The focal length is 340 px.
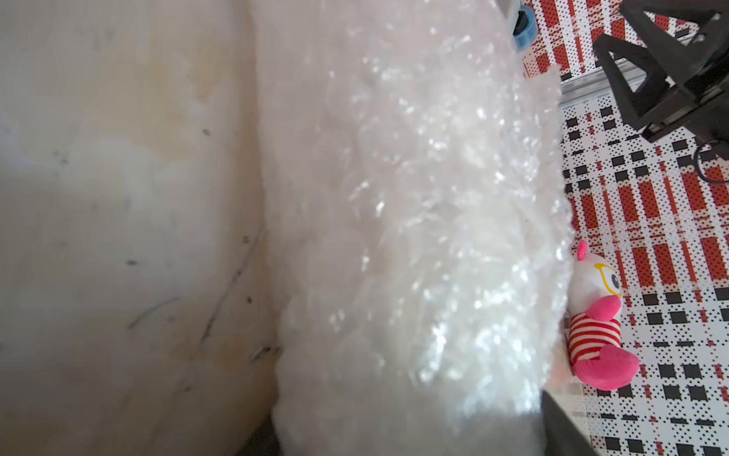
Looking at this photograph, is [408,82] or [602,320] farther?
[602,320]

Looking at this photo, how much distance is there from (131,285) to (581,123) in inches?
31.95

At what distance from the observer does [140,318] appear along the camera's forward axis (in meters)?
0.078

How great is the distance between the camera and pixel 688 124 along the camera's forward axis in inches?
9.76

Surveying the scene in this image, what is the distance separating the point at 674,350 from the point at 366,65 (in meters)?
0.726

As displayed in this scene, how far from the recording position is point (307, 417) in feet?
0.230

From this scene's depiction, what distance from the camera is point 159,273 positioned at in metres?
0.081

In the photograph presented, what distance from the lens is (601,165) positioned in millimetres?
627

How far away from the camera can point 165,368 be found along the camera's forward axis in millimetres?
80

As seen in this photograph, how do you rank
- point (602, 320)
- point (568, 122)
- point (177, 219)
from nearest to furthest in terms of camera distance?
point (177, 219), point (602, 320), point (568, 122)

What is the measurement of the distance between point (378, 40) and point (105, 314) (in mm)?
72

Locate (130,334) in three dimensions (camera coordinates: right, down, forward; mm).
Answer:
(-46, 20, 76)

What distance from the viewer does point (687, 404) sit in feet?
1.615

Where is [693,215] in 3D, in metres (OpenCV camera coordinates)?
(0.570, -0.020, 0.512)

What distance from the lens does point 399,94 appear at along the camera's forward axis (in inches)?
2.53

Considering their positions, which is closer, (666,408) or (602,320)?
(602,320)

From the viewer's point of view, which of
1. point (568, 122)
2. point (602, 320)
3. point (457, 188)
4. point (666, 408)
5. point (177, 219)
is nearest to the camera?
point (457, 188)

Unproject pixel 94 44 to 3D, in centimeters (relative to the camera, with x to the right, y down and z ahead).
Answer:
(-5.3, -3.5, 7.6)

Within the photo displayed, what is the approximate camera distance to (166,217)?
0.083m

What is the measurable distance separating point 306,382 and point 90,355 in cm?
3.9

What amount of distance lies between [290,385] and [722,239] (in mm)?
730

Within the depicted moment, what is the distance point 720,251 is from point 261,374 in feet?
2.381

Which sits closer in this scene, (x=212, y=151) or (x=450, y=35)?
(x=450, y=35)
